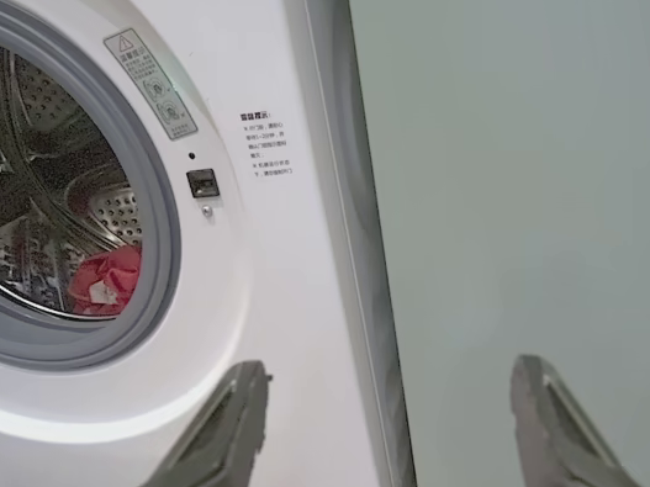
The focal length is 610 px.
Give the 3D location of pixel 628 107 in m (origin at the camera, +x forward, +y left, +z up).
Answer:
(0.393, -0.204, 0.091)

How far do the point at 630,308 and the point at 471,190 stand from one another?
0.16m

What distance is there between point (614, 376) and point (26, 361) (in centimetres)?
55.5

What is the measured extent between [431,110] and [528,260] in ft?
0.45

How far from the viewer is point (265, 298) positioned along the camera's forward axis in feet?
1.65

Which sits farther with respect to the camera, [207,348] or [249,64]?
[207,348]

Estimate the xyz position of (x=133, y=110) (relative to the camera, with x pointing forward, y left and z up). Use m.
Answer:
(0.474, 0.143, 0.099)

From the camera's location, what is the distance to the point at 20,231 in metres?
0.80

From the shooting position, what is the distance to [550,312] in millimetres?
467

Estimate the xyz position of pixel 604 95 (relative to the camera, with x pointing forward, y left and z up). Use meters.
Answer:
(0.392, -0.187, 0.099)

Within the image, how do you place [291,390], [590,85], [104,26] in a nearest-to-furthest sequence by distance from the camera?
[590,85] < [104,26] < [291,390]

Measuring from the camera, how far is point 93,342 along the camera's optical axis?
58.8cm

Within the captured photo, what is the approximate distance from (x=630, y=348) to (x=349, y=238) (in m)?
0.25

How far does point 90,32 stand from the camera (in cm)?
45.2

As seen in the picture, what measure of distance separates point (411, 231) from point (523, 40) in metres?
0.16

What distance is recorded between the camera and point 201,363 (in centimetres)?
57.1

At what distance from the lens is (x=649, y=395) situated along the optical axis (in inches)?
19.12

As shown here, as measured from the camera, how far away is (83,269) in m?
0.76

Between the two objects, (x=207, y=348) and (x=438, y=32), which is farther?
(x=207, y=348)

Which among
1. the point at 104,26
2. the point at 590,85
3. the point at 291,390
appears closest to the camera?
the point at 590,85

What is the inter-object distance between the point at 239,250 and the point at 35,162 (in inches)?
18.11

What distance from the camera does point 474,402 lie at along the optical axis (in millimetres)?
518
